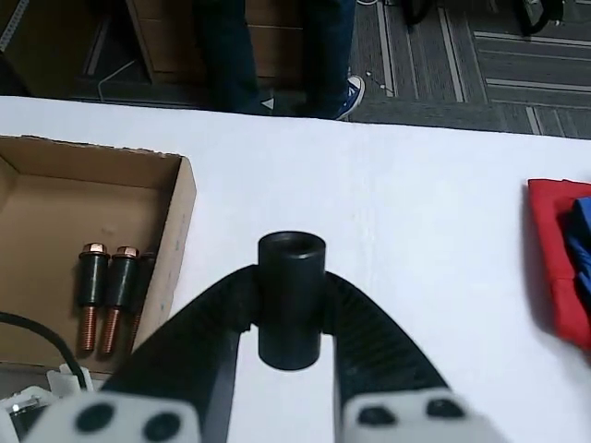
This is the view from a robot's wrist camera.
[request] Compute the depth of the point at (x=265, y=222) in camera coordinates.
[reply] about 34.0 centimetres
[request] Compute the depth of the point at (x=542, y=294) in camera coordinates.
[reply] about 33.1 centimetres
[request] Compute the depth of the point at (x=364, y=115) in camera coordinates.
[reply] about 125.6 centimetres
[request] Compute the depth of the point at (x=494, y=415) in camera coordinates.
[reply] about 28.7 centimetres
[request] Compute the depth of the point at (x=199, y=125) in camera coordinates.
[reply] about 37.8 centimetres
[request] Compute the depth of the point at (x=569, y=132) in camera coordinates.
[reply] about 128.1 centimetres
